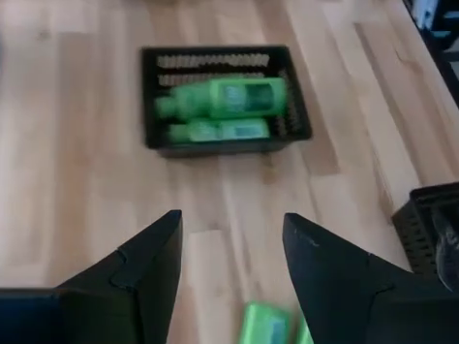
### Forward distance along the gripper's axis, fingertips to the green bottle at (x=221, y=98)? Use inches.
8.9 inches

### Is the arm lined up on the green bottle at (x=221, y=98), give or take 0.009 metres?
no

